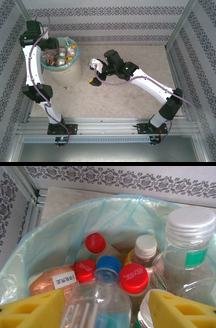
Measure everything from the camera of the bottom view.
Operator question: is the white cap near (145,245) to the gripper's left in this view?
no
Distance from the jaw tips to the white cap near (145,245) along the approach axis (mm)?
99 millimeters
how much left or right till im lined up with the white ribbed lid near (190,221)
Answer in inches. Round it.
right by 3 inches
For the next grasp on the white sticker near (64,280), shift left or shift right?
left
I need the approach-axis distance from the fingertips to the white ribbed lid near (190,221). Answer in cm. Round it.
5 centimeters
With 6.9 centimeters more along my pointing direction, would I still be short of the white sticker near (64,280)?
no
